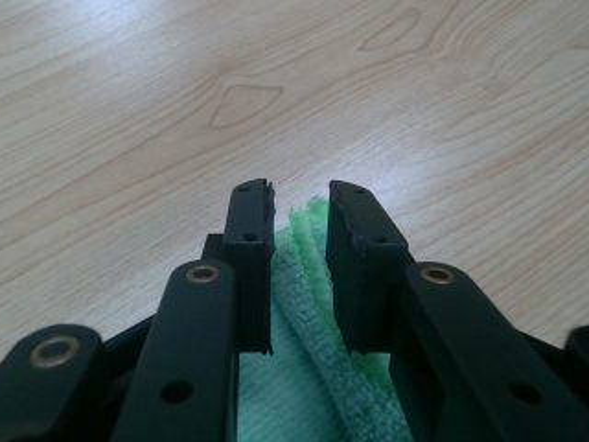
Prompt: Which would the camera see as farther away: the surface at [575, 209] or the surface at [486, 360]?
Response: surface at [575, 209]

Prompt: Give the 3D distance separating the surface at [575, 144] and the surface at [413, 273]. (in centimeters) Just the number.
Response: 11.8

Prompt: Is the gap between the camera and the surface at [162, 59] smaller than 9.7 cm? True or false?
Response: False

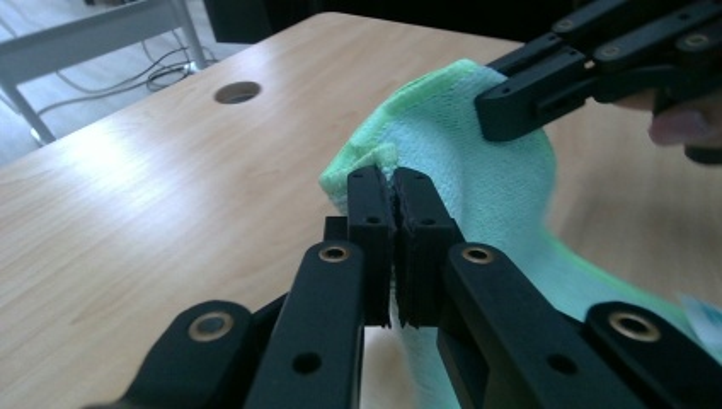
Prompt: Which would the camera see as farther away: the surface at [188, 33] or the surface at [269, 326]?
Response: surface at [188, 33]

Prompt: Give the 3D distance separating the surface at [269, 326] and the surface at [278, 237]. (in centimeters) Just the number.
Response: 16.9

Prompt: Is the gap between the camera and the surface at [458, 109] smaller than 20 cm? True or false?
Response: True

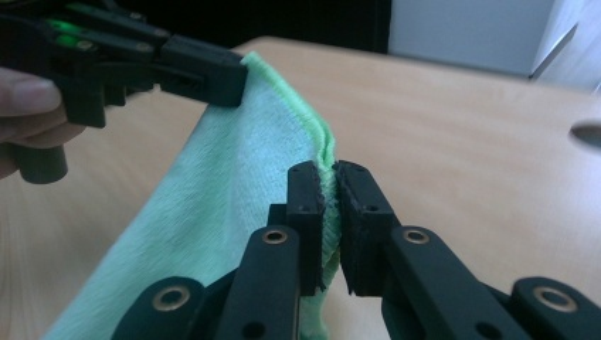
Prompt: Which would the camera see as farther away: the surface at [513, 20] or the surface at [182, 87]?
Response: surface at [513, 20]

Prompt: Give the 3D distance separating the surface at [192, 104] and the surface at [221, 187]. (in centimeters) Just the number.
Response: 34.2

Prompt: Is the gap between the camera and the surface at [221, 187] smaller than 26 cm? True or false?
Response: True

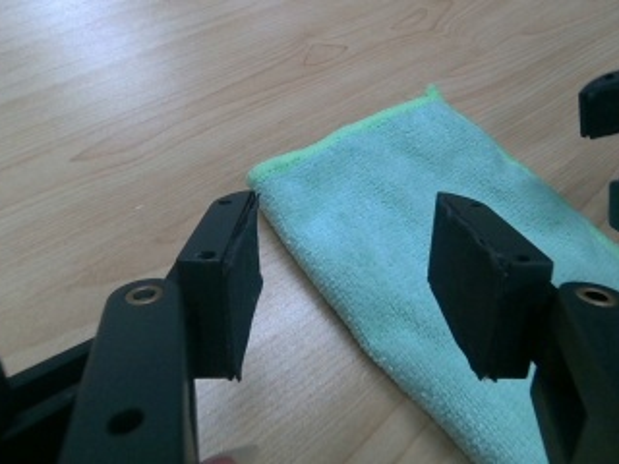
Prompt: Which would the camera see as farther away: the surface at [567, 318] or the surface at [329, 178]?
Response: surface at [329, 178]

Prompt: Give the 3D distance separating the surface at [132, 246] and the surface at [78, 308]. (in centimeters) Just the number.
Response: 2.9

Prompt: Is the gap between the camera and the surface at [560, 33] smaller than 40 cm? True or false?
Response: True

